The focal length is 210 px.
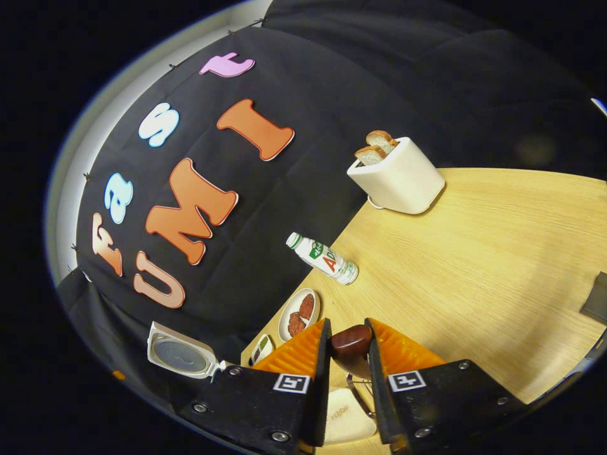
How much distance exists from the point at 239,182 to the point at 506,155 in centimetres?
106.7

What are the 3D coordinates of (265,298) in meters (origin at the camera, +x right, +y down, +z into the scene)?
(-0.177, 0.350, 0.839)

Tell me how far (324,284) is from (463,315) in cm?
41.8

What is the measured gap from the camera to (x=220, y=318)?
2.741 feet

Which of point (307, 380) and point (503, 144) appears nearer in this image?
point (307, 380)

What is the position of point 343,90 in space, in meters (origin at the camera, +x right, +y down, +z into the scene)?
(0.129, -0.646, 0.649)

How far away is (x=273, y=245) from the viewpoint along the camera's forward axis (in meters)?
0.787

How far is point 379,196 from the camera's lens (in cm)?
45.2

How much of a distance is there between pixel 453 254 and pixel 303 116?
72.1cm

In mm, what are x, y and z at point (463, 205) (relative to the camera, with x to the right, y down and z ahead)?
(287, -48, 283)

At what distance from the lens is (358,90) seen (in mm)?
652

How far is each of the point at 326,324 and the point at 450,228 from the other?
0.960 ft

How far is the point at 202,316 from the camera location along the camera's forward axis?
2.688 feet

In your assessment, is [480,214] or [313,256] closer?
[480,214]

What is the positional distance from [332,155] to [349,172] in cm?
30.6

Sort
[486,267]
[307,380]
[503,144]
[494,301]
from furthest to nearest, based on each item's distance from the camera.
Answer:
1. [503,144]
2. [486,267]
3. [494,301]
4. [307,380]

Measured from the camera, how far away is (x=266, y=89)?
24.36 inches

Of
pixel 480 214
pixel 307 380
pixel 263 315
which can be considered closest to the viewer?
pixel 307 380

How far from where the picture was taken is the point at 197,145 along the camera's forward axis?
0.643 meters

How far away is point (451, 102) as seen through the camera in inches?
18.52

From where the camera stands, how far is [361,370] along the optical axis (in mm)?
108

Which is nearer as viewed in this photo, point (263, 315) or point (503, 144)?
point (503, 144)

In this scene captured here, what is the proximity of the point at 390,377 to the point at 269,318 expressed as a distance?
36.90 inches
